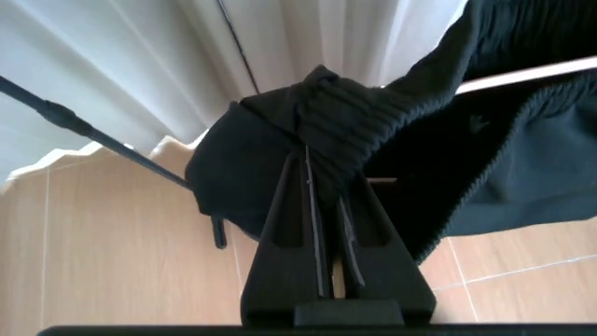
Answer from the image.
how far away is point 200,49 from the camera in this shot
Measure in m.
0.856

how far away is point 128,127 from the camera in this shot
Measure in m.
1.142

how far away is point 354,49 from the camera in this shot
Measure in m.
1.054

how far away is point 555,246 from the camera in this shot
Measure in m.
1.151

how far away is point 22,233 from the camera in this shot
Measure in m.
1.423

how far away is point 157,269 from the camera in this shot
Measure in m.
1.292

